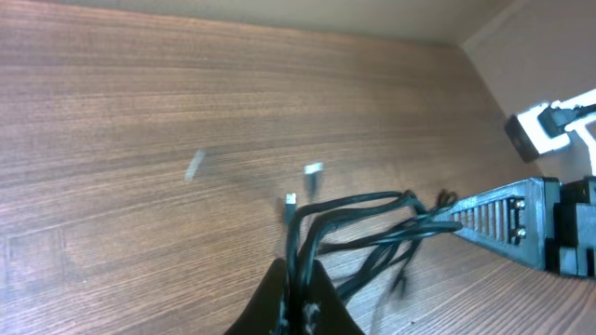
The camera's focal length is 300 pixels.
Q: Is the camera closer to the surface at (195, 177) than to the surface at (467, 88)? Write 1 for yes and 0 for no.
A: 1
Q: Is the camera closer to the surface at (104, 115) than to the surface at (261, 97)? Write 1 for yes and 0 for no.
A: 1
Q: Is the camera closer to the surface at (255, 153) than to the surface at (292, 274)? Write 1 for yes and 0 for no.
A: 0
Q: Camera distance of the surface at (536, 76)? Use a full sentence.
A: The distance between the lens and the surface at (536, 76) is 0.710 m.
